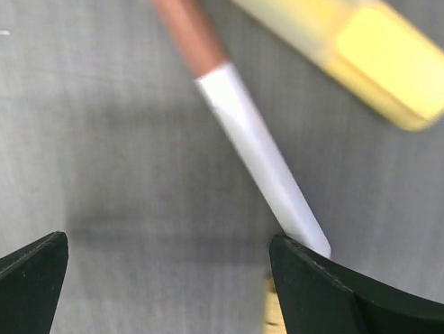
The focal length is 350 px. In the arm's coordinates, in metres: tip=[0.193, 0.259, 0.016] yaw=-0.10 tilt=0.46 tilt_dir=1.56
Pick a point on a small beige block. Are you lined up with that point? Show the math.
Small beige block: at (272, 322)
Spot straight below the gripper: (167, 237)
Gap right in the image: about 0.047 m
Gap up in the image: about -0.034 m
Image right, in the arm's axes = (cos(yaw), sin(yaw)) = (cos(-0.10), sin(-0.10)) = (0.995, -0.100)
Image up, in the arm's axes = (-sin(yaw), cos(yaw)) = (0.100, 0.995)
Move = gap right * image right + gap up * image up = 0.047 * (0.995, -0.100) + (-0.034) * (0.100, 0.995) = (0.043, -0.039) m
New position = tip + move = (0.193, 0.259) + (0.043, -0.039) = (0.236, 0.220) m
Length of the move = sqrt(0.043^2 + (-0.039)^2) = 0.058 m
Lined up (within 0.02 m)? 0.058 >= 0.02, so no
